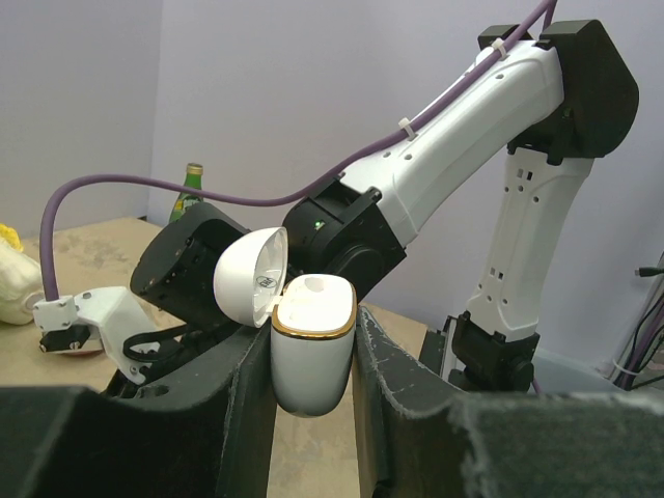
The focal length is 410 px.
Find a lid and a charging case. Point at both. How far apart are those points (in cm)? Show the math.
Lid: at (250, 272), depth ≈ 11.4 cm
Charging case: at (312, 334), depth ≈ 10.3 cm
Offset in the image plane ≈ 2.4 cm
Depth offset = 11.4 - 10.3 = 1.1 cm
Distance = √(offset in the image plane² + depth offset²) = √(2.4² + 1.1²) = 2.6 cm
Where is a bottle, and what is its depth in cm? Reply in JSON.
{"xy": [192, 168], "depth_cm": 68.6}
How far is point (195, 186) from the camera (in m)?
0.701
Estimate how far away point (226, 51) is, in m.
0.801
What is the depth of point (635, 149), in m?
0.618
